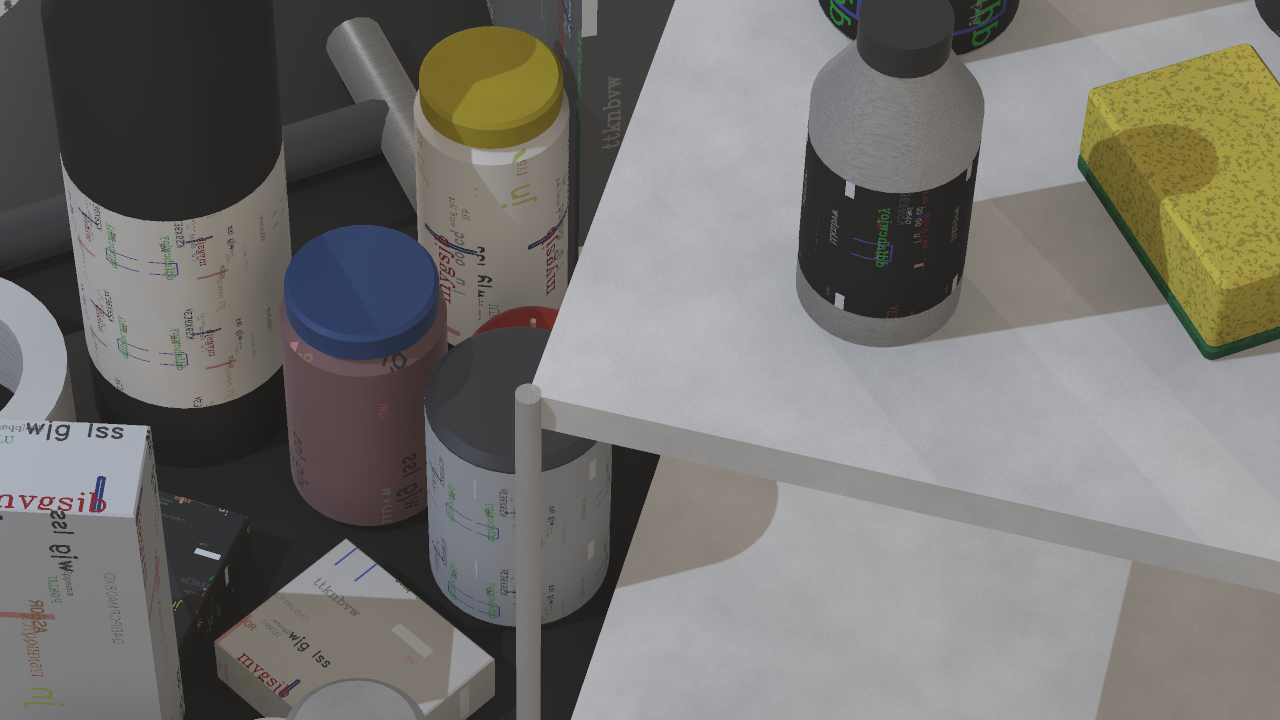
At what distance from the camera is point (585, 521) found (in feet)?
4.96

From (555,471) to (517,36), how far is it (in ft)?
0.65

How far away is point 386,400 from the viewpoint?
1.52 meters

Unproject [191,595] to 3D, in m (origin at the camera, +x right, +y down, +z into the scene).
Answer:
(-0.180, 0.094, 1.527)

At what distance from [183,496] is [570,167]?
21.4 cm

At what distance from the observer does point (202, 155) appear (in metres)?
1.46

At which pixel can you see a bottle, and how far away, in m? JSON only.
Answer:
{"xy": [889, 178], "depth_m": 1.211}

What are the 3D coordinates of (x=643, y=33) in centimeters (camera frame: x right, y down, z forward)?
(0.1, -13.2, 153.8)

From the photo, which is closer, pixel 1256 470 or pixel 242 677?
pixel 1256 470

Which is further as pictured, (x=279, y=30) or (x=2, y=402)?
(x=279, y=30)

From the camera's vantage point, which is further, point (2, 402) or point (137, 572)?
point (2, 402)

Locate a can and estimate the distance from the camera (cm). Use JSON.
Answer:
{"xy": [486, 485], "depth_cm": 148.0}

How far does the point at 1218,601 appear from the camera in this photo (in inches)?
61.01

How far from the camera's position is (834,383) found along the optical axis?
1.26 meters

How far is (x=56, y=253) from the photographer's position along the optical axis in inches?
65.63

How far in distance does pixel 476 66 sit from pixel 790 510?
0.734 feet

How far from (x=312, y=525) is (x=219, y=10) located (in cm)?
25.6

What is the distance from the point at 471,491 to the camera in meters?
1.49

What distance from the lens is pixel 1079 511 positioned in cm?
123.2
